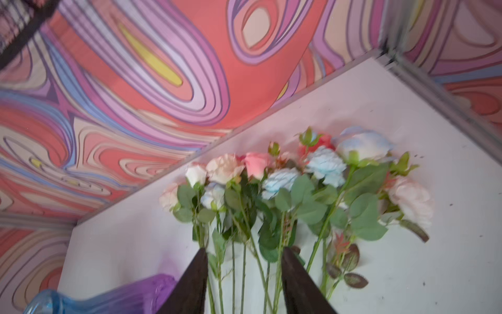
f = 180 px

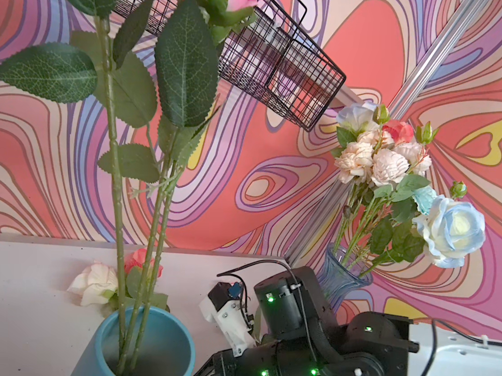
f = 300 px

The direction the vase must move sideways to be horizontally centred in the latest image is left.
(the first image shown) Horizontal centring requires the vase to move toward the right.
